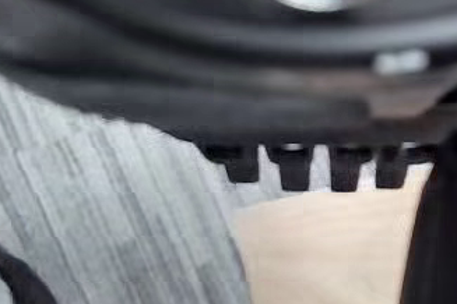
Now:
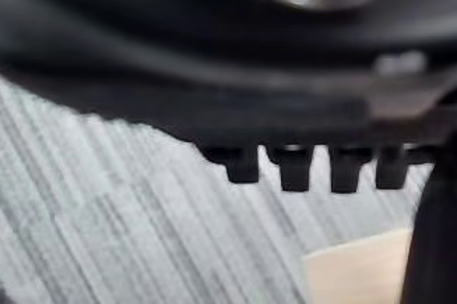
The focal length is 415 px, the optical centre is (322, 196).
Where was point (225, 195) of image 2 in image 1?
[175, 154]
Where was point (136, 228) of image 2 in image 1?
[89, 169]
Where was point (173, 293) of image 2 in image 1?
[119, 229]
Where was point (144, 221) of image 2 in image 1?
[98, 164]
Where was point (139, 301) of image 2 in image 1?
[88, 233]
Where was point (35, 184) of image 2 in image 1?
[1, 123]
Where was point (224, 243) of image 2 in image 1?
[168, 191]
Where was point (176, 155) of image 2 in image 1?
hidden
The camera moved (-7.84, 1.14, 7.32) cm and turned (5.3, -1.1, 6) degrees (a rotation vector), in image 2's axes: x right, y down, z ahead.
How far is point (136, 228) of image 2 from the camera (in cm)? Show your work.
Same point in image 1: (89, 169)
Lens distortion: small
Without the rotation = (89, 169) rotated by (-5.3, 1.1, -6) degrees = (100, 231)
Parallax in x = 100 - 136 = -36 px
Pixels from centre = 100 - 322 = -222 px
Depth = (focal length × move right - pixels from centre × move ahead) / parallax = (415 × (-7.84) - (-222) × 7.32) / (-36) = (-3253.6 - (-1625.04)) / (-36) = -1628.56 / (-36) = 45.2 cm
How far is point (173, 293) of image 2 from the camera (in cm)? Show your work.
Same point in image 1: (119, 229)
Lens distortion: small
Without the rotation = (119, 229) rotated by (-5.3, 1.1, -6) degrees = (133, 288)
Parallax in x = 133 - 173 = -40 px
Pixels from centre = 133 - 322 = -189 px
Depth = (focal length × move right - pixels from centre × move ahead) / parallax = (415 × (-7.84) - (-189) × 7.32) / (-40) = (-3253.6 - (-1383.48)) / (-40) = -1870.12 / (-40) = 46.8 cm
